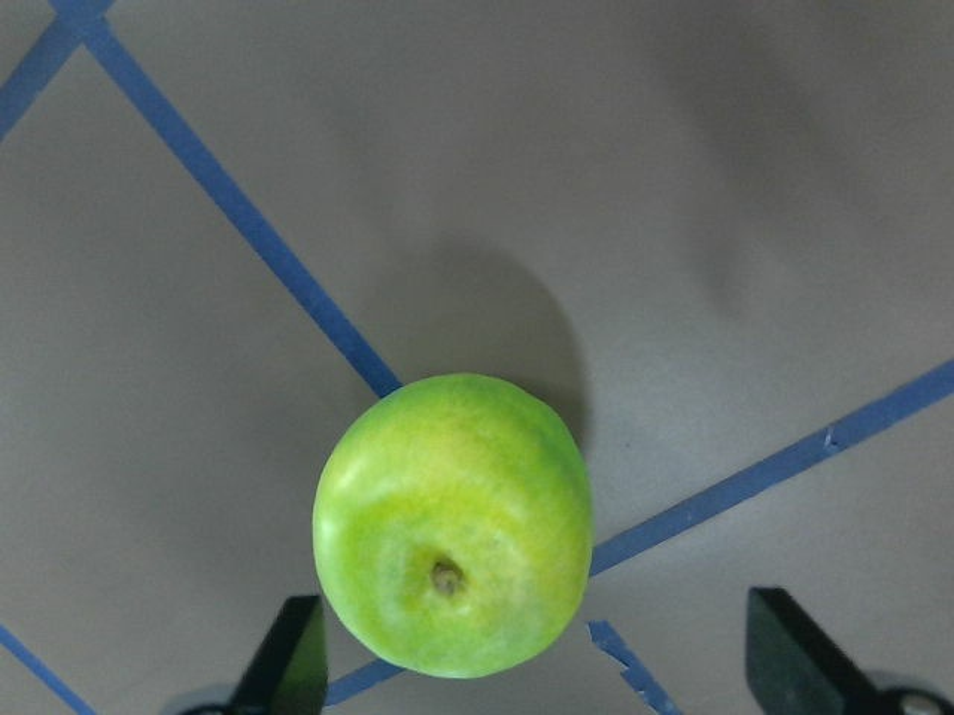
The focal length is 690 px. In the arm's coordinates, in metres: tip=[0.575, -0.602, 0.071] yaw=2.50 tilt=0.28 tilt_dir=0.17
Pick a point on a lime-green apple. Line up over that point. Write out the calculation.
Lime-green apple: at (452, 525)
Spot straight below the gripper: (536, 579)
Offset right in the picture ≈ -0.021 m
Offset up in the picture ≈ 0.014 m
Picture right, in the arm's axes = (cos(yaw), sin(yaw)) = (cos(2.50), sin(2.50)) = (-0.801, 0.598)
Picture up, in the arm's axes = (-sin(yaw), cos(yaw)) = (-0.598, -0.801)
Move = offset right * picture right + offset up * picture up = -0.021 * (-0.801, 0.598) + 0.014 * (-0.598, -0.801) = (0.008, -0.024) m
Goal = tip + move = (0.575, -0.602) + (0.008, -0.024) = (0.583, -0.626) m
Distance to move = sqrt(0.008^2 + (-0.024)^2) = 0.025 m
Lined up before the move (within 0.02 m)? 0.025 >= 0.02, so no
